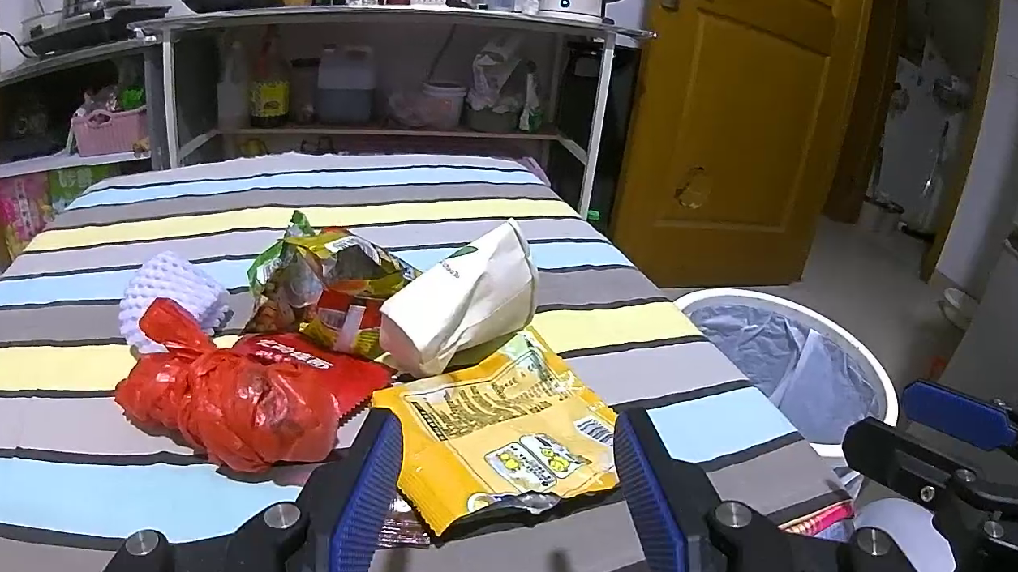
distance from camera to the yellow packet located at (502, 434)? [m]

0.217

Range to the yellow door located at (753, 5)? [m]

1.068

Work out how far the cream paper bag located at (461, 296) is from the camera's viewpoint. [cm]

24.5

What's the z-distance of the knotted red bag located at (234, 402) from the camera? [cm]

17.5

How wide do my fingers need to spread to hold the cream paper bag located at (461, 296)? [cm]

5.0

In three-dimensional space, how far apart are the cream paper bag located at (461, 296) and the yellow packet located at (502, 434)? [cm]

7.0

